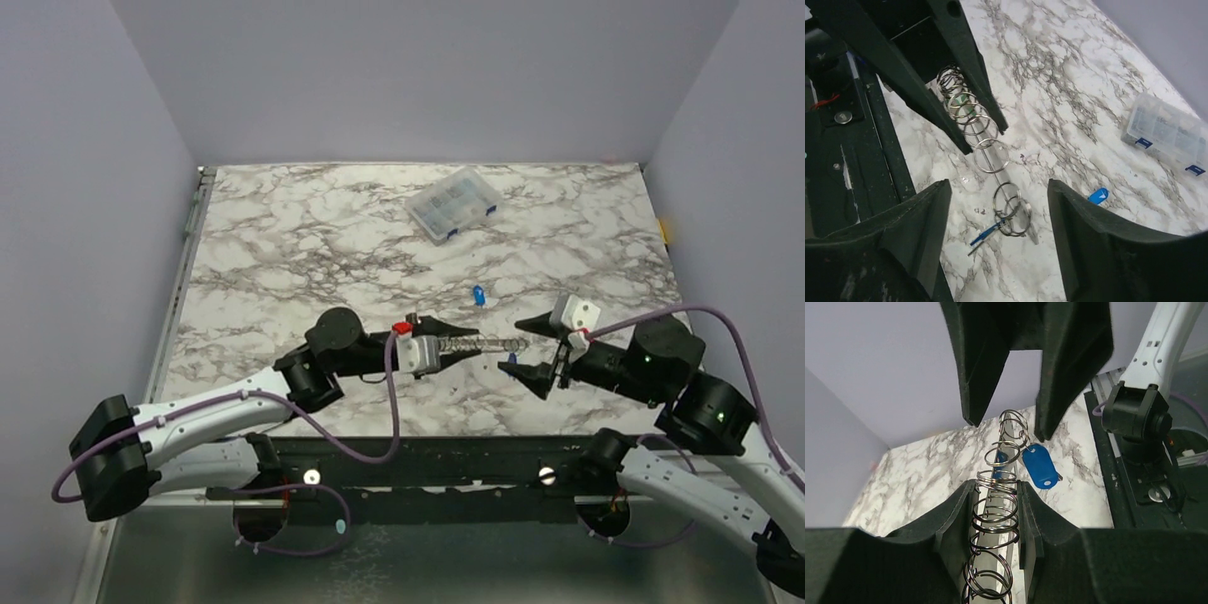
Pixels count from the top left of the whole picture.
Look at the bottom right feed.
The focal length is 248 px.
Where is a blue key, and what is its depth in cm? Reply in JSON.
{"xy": [1039, 466], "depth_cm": 19.3}
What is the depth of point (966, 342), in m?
0.160
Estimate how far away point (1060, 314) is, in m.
0.121
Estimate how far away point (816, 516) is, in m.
0.646
